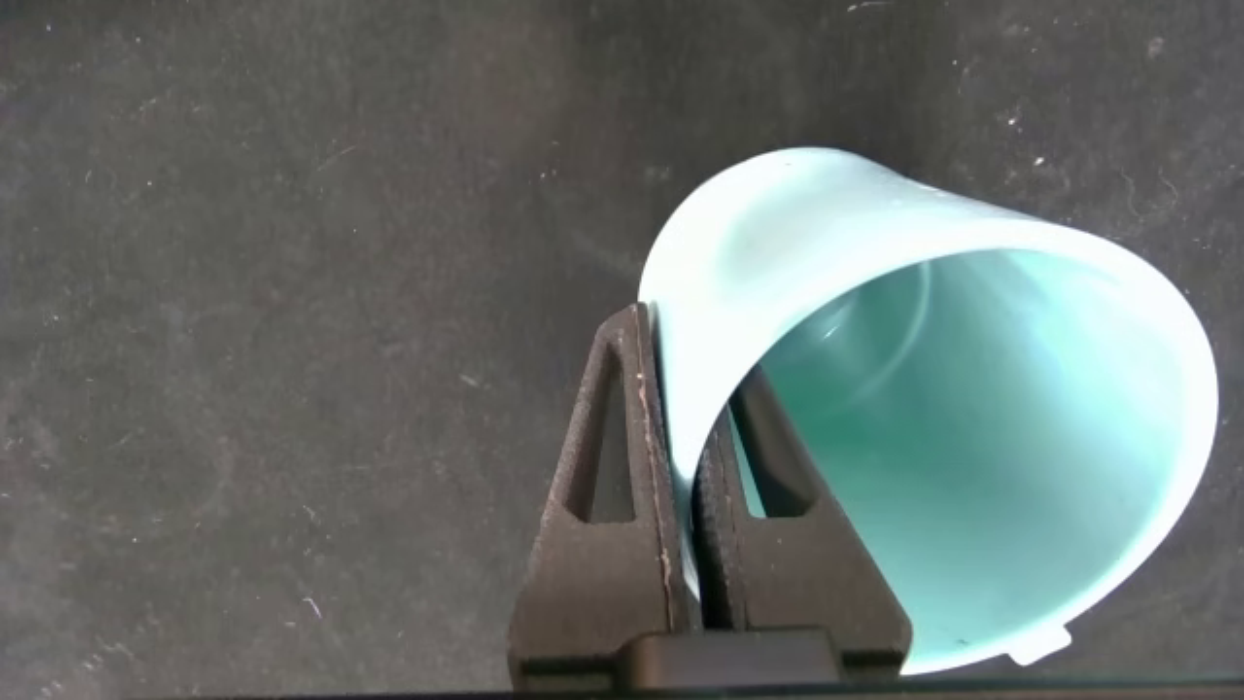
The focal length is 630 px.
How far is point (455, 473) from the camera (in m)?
0.187
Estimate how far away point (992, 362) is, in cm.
13.4
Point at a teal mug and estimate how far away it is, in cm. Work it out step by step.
Pixel: (978, 349)
Opposite edges: (681, 207), (1145, 557)
Span in pixels = √((1145 − 681)² + (557 − 207)²) = 581 px
Real span ≈ 11.6 cm
Depth = focal length × real span / span in pixels = 630 × 11.6 / 581 = 12.6 cm
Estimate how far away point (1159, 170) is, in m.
0.168
